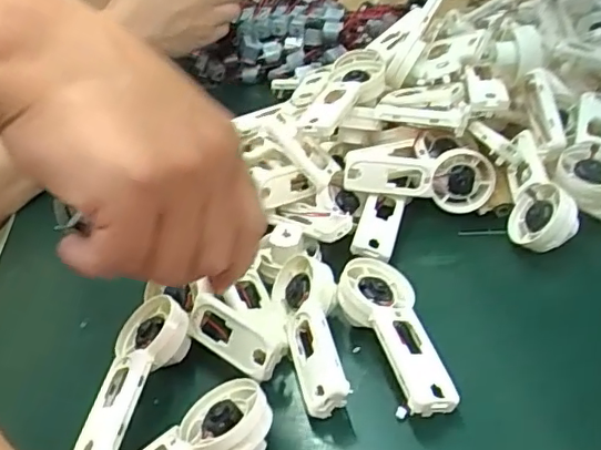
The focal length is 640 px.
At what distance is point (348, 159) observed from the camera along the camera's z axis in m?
0.415

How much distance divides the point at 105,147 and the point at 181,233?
4.6 cm

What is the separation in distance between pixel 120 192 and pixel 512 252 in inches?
10.16

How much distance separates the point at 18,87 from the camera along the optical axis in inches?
8.48

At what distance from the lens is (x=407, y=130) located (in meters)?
0.434

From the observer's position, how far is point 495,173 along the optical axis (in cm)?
40.1

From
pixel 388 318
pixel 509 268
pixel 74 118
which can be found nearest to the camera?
pixel 74 118

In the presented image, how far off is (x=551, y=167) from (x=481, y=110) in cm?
5.7

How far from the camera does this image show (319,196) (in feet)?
1.372

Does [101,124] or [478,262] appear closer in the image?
[101,124]

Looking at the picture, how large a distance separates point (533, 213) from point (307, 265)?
14.0cm

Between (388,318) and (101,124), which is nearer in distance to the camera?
(101,124)

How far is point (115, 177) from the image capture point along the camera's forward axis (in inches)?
8.58

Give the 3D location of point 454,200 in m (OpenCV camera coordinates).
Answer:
(0.100, -0.016, 0.418)

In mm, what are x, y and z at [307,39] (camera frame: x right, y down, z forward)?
(7, -186, 642)

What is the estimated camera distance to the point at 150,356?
1.037 feet

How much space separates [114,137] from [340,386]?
150mm

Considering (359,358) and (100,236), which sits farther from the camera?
(359,358)

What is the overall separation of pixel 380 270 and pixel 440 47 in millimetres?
200

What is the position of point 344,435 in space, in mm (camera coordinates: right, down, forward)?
(20, 98, 299)

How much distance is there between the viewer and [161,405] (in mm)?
324

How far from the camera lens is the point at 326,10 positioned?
0.659 metres

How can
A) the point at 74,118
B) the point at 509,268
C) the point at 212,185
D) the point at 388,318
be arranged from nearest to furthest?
the point at 74,118
the point at 212,185
the point at 388,318
the point at 509,268
